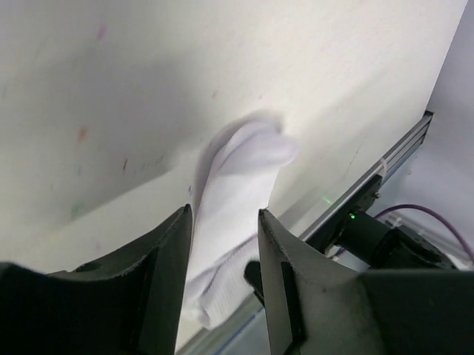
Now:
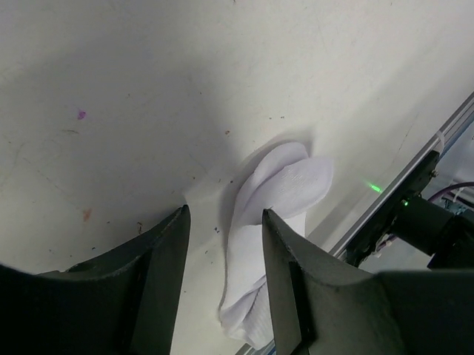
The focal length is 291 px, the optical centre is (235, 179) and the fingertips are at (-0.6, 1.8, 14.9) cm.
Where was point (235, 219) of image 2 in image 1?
[209, 180]
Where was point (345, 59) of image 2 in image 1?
[315, 62]
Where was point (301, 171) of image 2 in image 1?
[271, 138]
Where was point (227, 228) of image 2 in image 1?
[200, 191]
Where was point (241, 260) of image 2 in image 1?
[207, 231]
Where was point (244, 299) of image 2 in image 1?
[205, 275]
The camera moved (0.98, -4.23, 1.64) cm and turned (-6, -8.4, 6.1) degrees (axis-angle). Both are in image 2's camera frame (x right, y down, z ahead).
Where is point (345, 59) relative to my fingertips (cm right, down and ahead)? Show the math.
In image 1: (315, 62)
Lens distortion: small
Corrected for the turn = (315, 62) rotated by (6, 8.4, -6.1) degrees = (352, 6)
Parallax in y = 6 - 59 = -53 px
Pixels from centre = 6 - 179 = -173 px
Depth = (focal length * move down - pixels from centre * move ahead) / parallax = (291 * (-4.23) - (-173) * 1.64) / (-53) = (-1230.93 - (-283.72)) / (-53) = -947.21 / (-53) = 17.9 cm
Right of the camera = (x - centre x) * depth / focal length = (345 - 235) * 17.9 / 291 = 6.8 cm
Down from the camera = (y - centre y) * depth / focal length = (59 - 179) * 17.9 / 291 = -7.4 cm
From the fingertips = (right, down, depth) - fingertips = (6.8, -7.4, 17.9) - (-0.6, 1.8, 14.9) = (7.4, -9.2, 3.0) cm
Between the fingers? no
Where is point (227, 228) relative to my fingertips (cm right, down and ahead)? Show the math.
In image 1: (200, 191)
Lens distortion: small
Corrected for the turn = (200, 191) rotated by (6, 8.4, -6.1) degrees = (243, 162)
Parallax in y = 162 - 228 = -66 px
Pixels from centre = 162 - 179 = -17 px
Depth = (focal length * move down - pixels from centre * move ahead) / parallax = (291 * (-4.23) - (-17) * 1.64) / (-66) = (-1230.93 - (-27.88)) / (-66) = -1203.05 / (-66) = 18.2 cm
Right of the camera = (x - centre x) * depth / focal length = (227 - 235) * 18.2 / 291 = -0.5 cm
Down from the camera = (y - centre y) * depth / focal length = (228 - 179) * 18.2 / 291 = 3.1 cm
From the fingertips = (right, down, depth) - fingertips = (-0.5, 3.1, 18.2) - (-0.6, 1.8, 14.9) = (0.1, 1.3, 3.3) cm
Between the fingers? no
